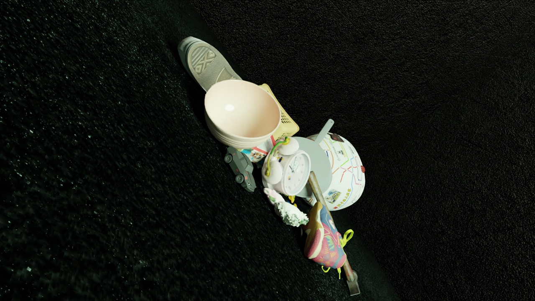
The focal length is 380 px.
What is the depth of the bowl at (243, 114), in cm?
74.2
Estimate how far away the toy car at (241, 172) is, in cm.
68.4
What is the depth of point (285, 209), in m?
0.766
